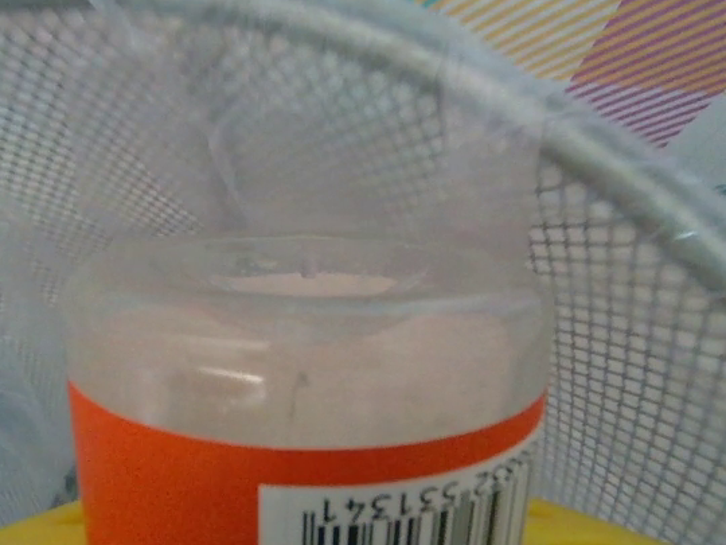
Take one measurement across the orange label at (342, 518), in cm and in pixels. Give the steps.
Actual span: about 4.7 cm
Edges: (85, 511), (522, 524)
Span in pixels = sqrt((522 - 85)^2 + (524 - 511)^2) = 437 px
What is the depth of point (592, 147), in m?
0.08
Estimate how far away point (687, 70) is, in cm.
29.8
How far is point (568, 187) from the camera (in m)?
0.08
